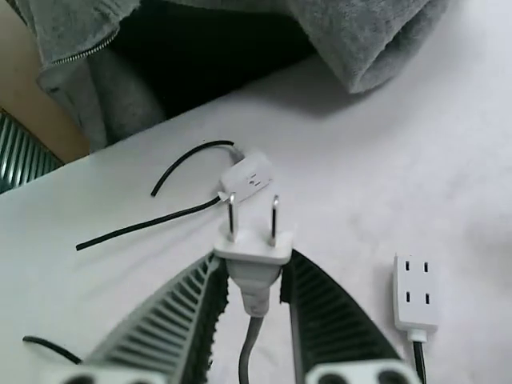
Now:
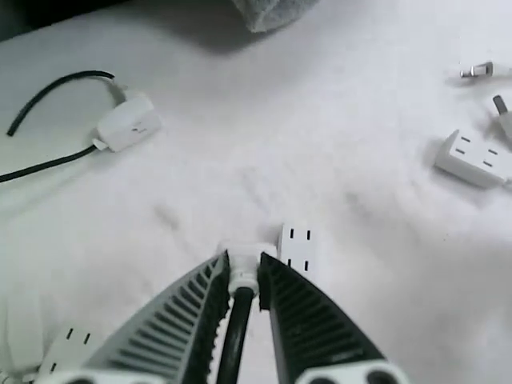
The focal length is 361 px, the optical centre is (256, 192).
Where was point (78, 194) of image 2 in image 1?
[204, 238]
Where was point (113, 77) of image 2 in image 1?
[233, 144]
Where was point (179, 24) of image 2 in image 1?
[285, 99]
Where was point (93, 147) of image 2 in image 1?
[217, 198]
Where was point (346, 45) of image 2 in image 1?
[442, 95]
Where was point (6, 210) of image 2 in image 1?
[148, 254]
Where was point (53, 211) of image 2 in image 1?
[184, 253]
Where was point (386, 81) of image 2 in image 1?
[490, 120]
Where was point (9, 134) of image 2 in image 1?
[152, 194]
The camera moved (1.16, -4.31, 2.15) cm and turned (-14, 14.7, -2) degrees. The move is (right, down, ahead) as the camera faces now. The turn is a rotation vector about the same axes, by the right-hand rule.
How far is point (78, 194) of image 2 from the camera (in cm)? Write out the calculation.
Match in image 1: (204, 238)
Lens distortion: small
Corrected for the turn = (204, 238) rotated by (14, -14.7, 2) degrees = (103, 145)
Shift in y = 145 − 194 = -49 px
Pixels from centre = 145 − 192 = -47 px
Depth = (focal length × move down − pixels from centre × move ahead) / shift = (361 × (-4.31) − (-47) × 2.15) / (-49) = (-1555.91 − (-101.05)) / (-49) = -1454.86 / (-49) = 29.7 cm
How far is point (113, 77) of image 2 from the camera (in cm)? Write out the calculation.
Match in image 1: (233, 144)
Lens distortion: small
Corrected for the turn = (233, 144) rotated by (14, -14.7, 2) degrees = (134, 41)
Shift in y = 41 − 77 = -36 px
Pixels from centre = 41 − 192 = -151 px
Depth = (focal length × move down − pixels from centre × move ahead) / shift = (361 × (-4.31) − (-151) × 2.15) / (-36) = (-1555.91 − (-324.65)) / (-36) = -1231.26 / (-36) = 34.2 cm
